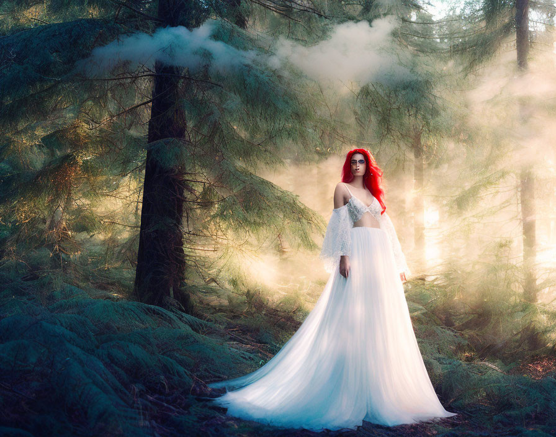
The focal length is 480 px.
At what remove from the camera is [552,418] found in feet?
12.2

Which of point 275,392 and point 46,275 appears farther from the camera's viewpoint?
point 46,275

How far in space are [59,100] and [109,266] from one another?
113 inches

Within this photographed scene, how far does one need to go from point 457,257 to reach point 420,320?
1.91m

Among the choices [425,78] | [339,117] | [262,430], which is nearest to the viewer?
[262,430]

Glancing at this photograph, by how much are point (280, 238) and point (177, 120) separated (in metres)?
1.96

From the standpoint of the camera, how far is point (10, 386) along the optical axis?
107 inches

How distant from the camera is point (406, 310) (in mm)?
4105

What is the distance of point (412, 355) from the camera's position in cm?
398

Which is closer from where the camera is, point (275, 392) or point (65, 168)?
point (275, 392)

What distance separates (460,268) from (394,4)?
5358 millimetres

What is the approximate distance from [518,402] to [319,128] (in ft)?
12.4

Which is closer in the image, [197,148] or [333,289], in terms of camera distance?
[333,289]

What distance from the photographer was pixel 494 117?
26.0 ft

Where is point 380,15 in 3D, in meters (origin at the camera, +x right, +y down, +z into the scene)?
(1.96, -3.90, 9.20)

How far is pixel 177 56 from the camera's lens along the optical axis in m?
5.18

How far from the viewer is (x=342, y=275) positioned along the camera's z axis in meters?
3.96

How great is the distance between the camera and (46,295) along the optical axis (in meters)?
5.02

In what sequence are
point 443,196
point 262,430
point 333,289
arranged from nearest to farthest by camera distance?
point 262,430, point 333,289, point 443,196

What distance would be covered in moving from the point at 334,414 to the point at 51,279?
13.2ft

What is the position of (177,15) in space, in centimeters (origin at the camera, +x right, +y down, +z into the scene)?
(-122, -247, 584)

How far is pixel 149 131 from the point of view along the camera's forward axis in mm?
6066

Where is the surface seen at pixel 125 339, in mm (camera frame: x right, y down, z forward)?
(-1166, 923, 3658)
